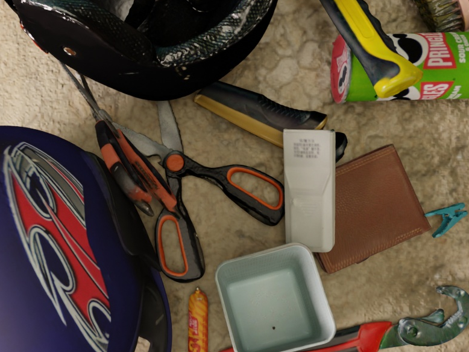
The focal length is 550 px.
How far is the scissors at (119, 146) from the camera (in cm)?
54.1
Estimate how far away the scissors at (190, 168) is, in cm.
59.6
